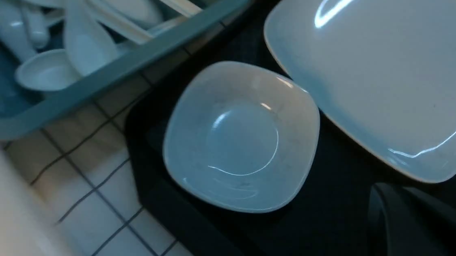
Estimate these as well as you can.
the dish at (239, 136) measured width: 12 cm
